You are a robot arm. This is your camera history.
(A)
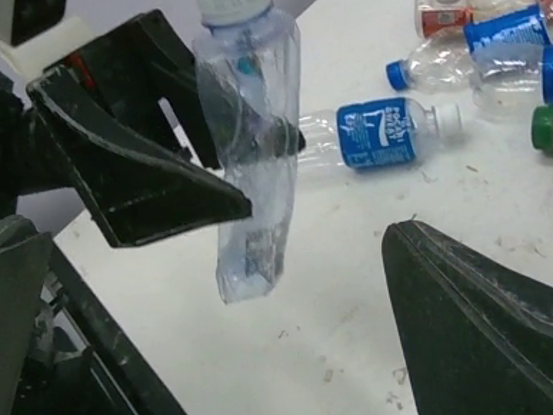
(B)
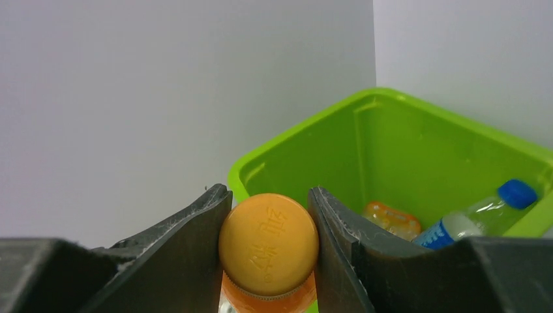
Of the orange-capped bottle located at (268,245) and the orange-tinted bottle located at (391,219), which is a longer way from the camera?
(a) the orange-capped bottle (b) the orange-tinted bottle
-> (b) the orange-tinted bottle
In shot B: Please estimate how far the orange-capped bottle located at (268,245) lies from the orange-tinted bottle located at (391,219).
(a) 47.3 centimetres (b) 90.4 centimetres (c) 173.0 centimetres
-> (a) 47.3 centimetres
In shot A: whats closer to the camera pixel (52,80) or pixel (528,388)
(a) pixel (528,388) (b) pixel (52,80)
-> (a) pixel (528,388)
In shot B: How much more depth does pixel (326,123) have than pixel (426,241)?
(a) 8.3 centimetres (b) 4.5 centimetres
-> (a) 8.3 centimetres
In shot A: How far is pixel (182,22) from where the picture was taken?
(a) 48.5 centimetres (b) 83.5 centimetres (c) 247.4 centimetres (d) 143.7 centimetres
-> (b) 83.5 centimetres
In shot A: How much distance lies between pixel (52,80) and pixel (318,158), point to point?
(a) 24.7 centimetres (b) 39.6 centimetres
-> (b) 39.6 centimetres
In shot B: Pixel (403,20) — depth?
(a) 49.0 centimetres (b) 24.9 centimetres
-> (a) 49.0 centimetres
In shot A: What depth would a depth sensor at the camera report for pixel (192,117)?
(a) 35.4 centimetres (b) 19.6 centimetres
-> (a) 35.4 centimetres
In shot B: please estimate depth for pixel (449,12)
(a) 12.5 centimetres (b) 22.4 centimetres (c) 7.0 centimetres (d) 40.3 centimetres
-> (d) 40.3 centimetres
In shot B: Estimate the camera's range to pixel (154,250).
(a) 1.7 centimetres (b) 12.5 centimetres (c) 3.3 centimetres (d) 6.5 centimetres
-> (d) 6.5 centimetres
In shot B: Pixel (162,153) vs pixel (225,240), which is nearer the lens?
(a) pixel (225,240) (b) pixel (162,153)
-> (a) pixel (225,240)
